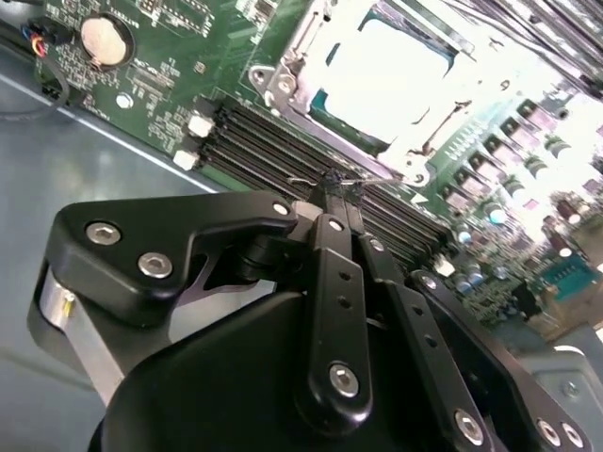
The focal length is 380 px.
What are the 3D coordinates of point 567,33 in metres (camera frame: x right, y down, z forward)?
(0.107, -0.077, 0.148)

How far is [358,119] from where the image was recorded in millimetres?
171

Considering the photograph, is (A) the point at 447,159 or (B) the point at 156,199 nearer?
(B) the point at 156,199

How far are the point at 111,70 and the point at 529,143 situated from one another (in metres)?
0.198

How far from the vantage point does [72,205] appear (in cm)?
7.6

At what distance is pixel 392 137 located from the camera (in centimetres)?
17.5

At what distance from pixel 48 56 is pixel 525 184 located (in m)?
0.230

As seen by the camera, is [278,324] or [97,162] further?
[97,162]

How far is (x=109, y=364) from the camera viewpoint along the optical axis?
0.064 metres

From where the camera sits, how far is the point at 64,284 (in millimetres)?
71

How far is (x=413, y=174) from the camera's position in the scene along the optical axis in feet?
0.621

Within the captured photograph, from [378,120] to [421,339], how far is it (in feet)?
0.377

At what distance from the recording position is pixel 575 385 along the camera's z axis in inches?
6.88

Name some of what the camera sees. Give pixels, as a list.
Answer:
- thin wire lever (363,181)

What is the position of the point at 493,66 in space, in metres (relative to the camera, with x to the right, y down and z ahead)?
(0.082, -0.067, 0.157)

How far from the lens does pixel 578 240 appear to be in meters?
0.199

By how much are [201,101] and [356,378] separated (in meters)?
0.139

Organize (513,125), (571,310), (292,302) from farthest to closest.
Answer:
(571,310)
(513,125)
(292,302)
